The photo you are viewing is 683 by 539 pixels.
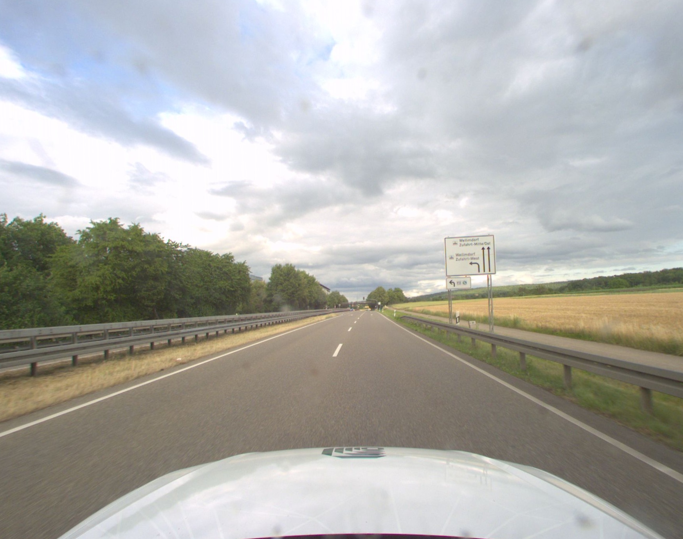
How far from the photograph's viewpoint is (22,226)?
42.9 m

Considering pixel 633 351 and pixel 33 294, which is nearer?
pixel 633 351

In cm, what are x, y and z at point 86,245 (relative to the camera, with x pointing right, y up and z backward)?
(-2020, 180, -3081)

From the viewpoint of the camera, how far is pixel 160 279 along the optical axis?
34.5m

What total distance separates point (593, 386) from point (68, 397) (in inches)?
376

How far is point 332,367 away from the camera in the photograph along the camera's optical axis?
9246 mm

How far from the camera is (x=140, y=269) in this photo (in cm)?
3252

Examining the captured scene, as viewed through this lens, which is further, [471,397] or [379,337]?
[379,337]

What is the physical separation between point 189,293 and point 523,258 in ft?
131

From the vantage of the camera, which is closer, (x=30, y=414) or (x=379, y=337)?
(x=30, y=414)

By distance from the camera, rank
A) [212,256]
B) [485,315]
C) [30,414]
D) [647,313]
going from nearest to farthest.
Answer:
1. [30,414]
2. [647,313]
3. [485,315]
4. [212,256]

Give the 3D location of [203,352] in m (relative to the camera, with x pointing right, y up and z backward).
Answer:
(-4.46, -2.68, -12.21)

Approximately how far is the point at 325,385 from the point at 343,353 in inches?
193

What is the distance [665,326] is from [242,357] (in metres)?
20.7

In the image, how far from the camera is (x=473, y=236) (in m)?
19.4

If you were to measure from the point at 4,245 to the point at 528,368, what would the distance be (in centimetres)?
5111

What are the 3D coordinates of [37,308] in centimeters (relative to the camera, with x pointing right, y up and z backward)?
(-1986, -258, -2505)

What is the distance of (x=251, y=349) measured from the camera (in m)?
13.4

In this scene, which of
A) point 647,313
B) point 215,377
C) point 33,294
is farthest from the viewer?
point 647,313

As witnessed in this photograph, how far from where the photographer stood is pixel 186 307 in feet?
149

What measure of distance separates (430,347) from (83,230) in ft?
97.0

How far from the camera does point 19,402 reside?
613cm

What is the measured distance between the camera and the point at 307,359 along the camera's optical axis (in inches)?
420
